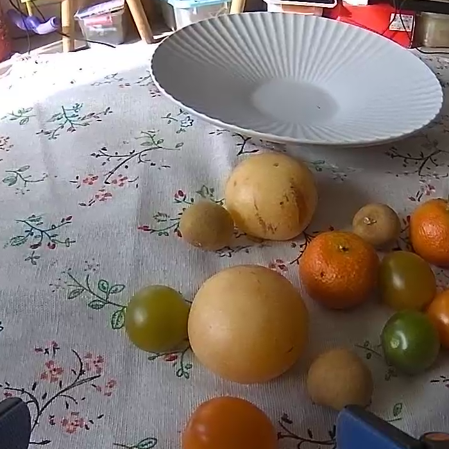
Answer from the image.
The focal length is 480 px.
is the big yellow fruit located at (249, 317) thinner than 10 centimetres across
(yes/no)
Yes
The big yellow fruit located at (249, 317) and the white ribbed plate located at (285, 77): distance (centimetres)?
It's about 25.2 centimetres.
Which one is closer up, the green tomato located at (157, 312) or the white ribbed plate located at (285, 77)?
the green tomato
